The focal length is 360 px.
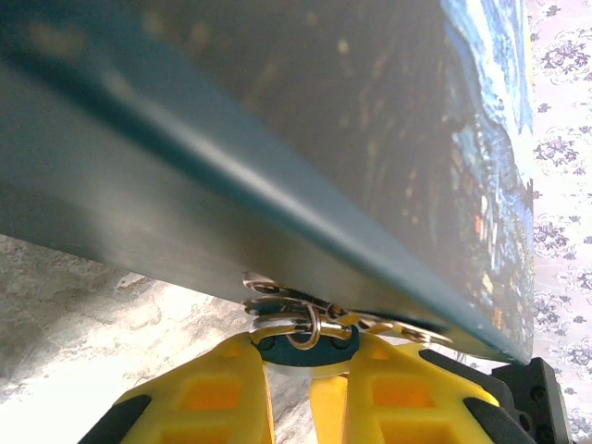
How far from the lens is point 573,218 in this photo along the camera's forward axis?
45.2cm

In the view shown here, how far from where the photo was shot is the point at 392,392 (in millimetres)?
71

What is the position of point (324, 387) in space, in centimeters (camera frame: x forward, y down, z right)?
(10.5, 4.8, 0.9)

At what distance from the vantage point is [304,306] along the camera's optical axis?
0.079m

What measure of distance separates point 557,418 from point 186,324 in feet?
0.500

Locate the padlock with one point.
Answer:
[298,348]

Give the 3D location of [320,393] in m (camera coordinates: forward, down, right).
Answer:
(0.107, 0.051, 0.008)

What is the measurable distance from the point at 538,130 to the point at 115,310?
522 millimetres

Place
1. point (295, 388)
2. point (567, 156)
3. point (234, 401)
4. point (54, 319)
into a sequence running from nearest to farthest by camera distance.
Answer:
point (234, 401) → point (54, 319) → point (295, 388) → point (567, 156)

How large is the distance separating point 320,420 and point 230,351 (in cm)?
4.6

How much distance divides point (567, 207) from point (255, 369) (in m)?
0.521

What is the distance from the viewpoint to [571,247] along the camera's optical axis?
1.506 feet

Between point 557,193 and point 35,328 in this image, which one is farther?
point 557,193

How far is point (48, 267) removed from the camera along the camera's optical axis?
90 mm

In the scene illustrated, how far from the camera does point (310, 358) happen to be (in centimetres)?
8.2

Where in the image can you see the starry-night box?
(305, 139)

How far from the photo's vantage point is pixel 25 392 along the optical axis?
89 mm

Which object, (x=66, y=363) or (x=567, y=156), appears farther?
(x=567, y=156)

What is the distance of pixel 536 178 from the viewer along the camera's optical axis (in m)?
0.465
